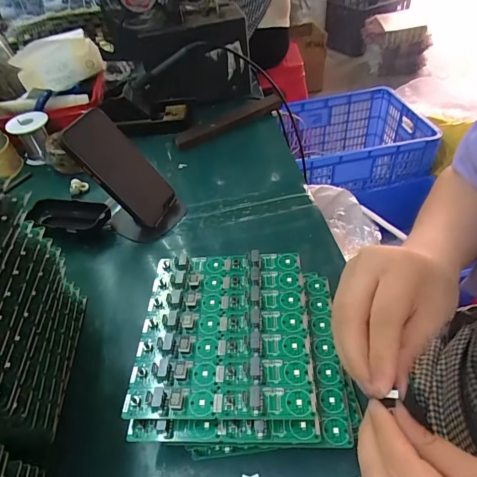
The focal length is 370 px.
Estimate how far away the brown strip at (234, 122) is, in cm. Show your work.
Opposite edges: (176, 144), (280, 98)
Real size ≈ 20.0 cm
Apparent size = √((280 − 176)² + (144 − 98)²) = 114 px
Distance = focal length × real size ÷ apparent size = 370 × 20.0 ÷ 114 = 64.9 cm
